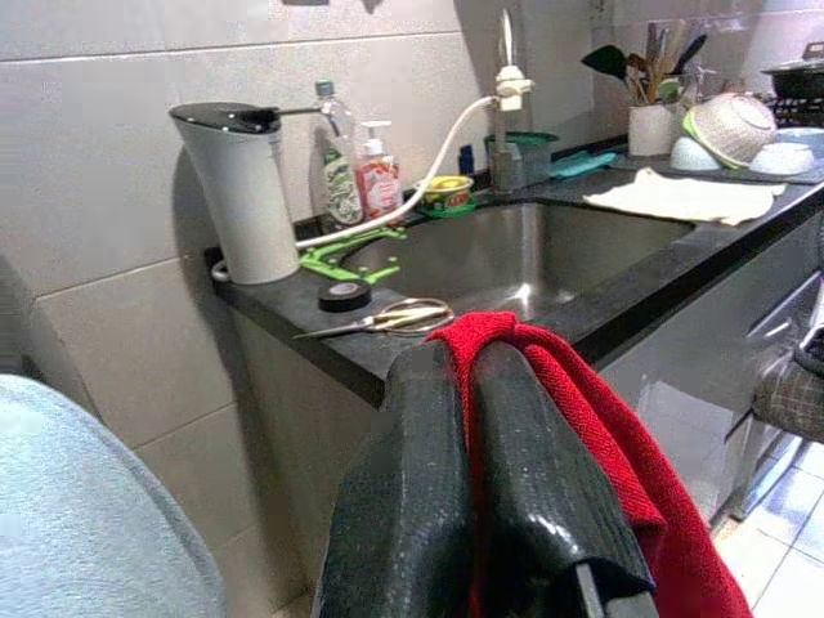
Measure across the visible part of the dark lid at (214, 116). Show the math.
True size ≈ 14.3 cm
Edges: (170, 113), (279, 121)
Apparent size = √((279 − 170)² + (121 − 113)²) = 109 px
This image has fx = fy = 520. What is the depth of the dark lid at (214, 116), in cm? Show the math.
Depth = focal length × true size ÷ apparent size = 520 × 14.3 ÷ 109 = 68.2 cm
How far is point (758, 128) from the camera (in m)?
0.99
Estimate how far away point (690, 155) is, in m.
1.06
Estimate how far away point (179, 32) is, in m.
0.72
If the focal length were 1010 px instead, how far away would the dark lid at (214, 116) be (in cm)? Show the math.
Depth = focal length × true size ÷ apparent size = 1010 × 14.3 ÷ 109 = 132.5 cm
